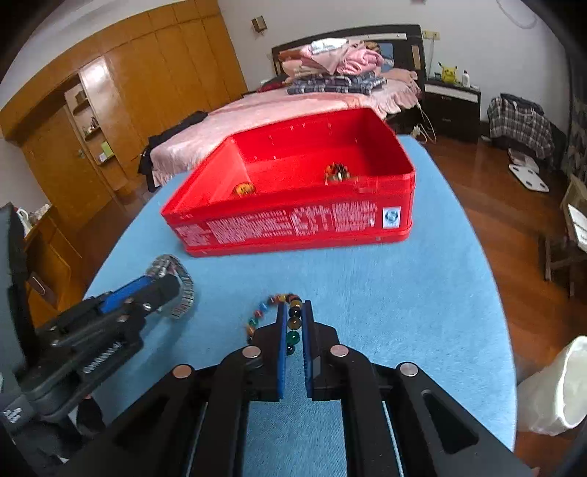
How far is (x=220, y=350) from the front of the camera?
160mm

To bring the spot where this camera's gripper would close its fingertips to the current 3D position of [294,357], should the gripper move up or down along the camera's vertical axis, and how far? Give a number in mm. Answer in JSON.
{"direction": "down", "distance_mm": 39}

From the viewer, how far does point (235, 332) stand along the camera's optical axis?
0.17m

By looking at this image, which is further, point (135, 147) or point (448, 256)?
point (135, 147)

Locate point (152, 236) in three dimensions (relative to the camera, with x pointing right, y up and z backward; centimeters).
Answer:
(-22.9, 2.3, -31.6)

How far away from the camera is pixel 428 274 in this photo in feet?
0.52

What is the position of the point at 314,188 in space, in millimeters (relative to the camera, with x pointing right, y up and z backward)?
(15, 45, -159)

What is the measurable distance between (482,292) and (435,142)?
1.73 m

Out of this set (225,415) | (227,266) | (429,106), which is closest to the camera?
(225,415)

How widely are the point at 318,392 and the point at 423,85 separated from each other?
6.685 ft

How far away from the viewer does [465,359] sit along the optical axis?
105 mm

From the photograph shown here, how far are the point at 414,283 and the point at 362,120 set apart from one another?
0.27 m

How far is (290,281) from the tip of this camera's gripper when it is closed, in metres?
0.06

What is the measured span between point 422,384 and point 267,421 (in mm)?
110

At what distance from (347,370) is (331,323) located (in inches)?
3.62

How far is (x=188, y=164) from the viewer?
2.748ft

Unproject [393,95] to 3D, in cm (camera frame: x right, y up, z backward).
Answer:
(67.2, 104.7, -115.2)

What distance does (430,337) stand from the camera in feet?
0.41

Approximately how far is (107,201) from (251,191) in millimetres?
3537

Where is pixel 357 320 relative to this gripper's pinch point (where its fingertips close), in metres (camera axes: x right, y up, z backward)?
(0.044, -0.014, -0.023)

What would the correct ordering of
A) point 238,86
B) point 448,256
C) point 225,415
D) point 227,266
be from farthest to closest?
point 238,86, point 227,266, point 448,256, point 225,415

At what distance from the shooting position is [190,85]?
231.8 centimetres

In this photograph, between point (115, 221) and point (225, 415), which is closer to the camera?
point (225, 415)

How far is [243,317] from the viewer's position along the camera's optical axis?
6.96 inches

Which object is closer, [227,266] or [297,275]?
[297,275]

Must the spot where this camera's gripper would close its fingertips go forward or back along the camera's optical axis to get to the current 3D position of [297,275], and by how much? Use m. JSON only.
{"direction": "forward", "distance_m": 0.064}

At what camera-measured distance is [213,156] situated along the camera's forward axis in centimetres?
30.2
